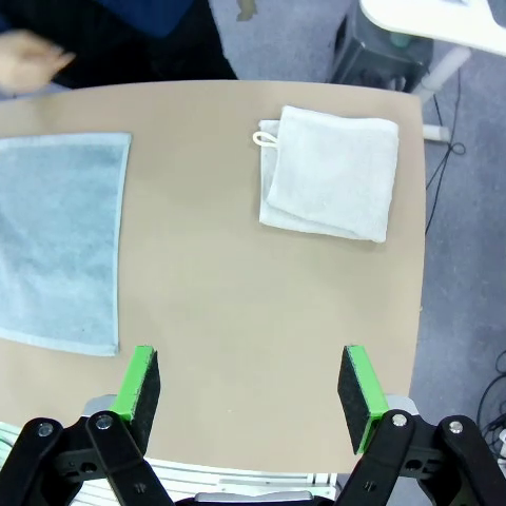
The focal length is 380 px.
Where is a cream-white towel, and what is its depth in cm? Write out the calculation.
Location: (331, 174)
Edge pixels: (260, 164), (393, 182)
Apparent size = √((393 - 260)² + (182 - 164)²) = 134 px
Physical size ≈ 18.9 cm
Distance = focal length · physical size / apparent size = 380 · 18.9 / 134 = 53.6 cm
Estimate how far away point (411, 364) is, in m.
0.520
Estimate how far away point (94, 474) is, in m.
0.092
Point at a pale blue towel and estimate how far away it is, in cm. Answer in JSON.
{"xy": [46, 237], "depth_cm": 56.3}
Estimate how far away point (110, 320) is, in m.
0.557
